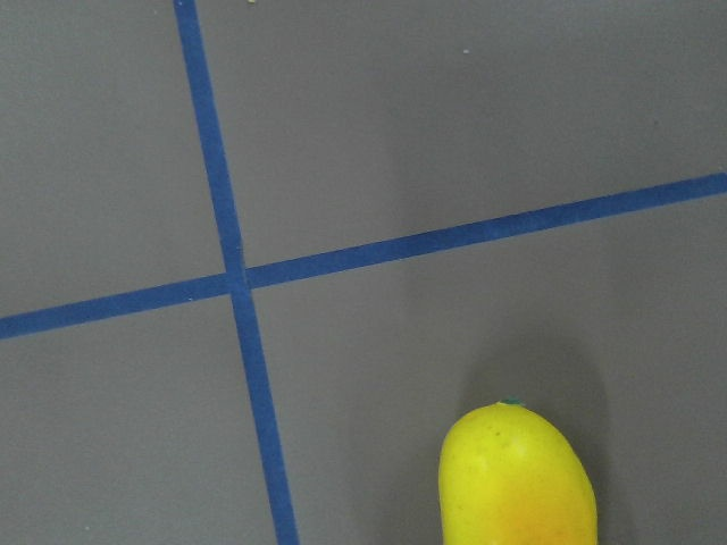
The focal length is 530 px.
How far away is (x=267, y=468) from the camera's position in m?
0.248

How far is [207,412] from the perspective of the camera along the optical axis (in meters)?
0.247

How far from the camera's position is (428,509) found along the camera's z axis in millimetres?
250

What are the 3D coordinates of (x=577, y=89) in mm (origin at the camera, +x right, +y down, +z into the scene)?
(101, -87, 248)

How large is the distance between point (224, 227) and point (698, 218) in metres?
0.224

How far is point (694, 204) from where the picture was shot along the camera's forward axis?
249mm

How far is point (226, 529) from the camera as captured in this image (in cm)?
24.8

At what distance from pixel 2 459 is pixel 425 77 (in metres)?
0.267

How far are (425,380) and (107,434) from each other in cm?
15.1

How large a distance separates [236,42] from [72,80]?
7.8 cm

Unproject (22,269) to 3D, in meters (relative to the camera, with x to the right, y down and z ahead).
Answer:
(-0.159, -0.002, 0.245)

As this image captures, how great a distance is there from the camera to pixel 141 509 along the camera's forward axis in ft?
0.812

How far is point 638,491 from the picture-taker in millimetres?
251

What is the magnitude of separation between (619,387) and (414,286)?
10.9 cm

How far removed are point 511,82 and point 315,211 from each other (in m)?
0.110

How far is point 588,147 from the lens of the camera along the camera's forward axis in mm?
248

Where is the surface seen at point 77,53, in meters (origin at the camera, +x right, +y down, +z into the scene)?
(-0.133, -0.103, 0.244)

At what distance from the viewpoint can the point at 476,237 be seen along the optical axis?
248 millimetres
